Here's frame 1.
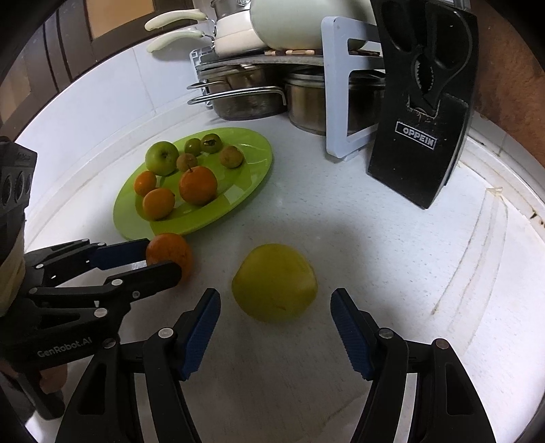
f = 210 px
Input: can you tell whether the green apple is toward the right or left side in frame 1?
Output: left
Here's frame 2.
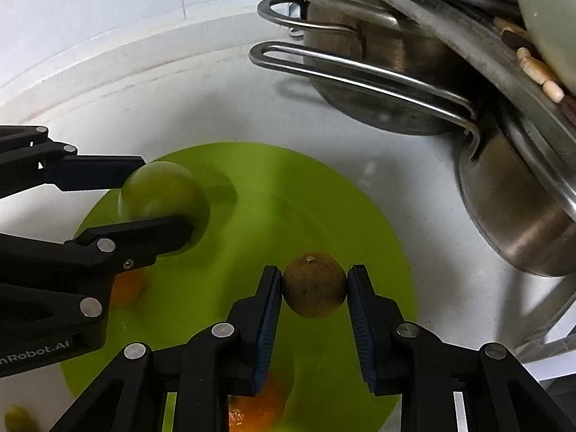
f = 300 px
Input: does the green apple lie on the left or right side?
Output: left
